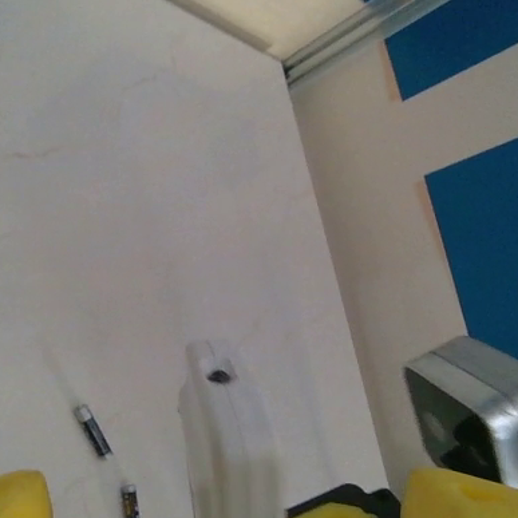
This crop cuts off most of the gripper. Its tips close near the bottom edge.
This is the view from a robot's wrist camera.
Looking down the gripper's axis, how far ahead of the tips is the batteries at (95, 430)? 23.0 centimetres
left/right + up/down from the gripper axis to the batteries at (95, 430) 9.1 centimetres to the left and 17.7 centimetres down
